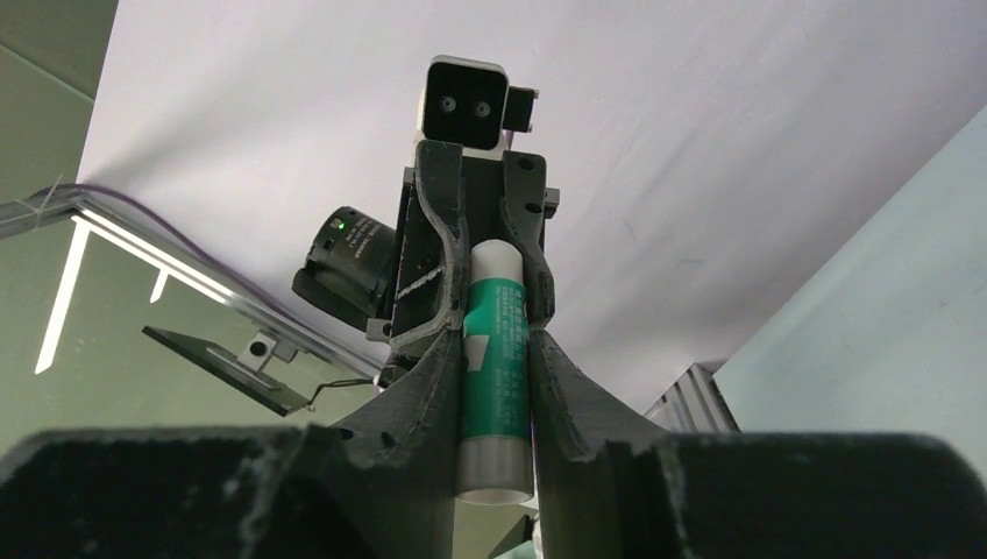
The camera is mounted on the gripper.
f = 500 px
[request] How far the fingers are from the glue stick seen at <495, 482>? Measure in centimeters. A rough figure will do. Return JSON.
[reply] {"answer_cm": 5}
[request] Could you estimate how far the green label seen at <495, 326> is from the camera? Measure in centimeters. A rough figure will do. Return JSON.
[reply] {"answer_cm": 13}
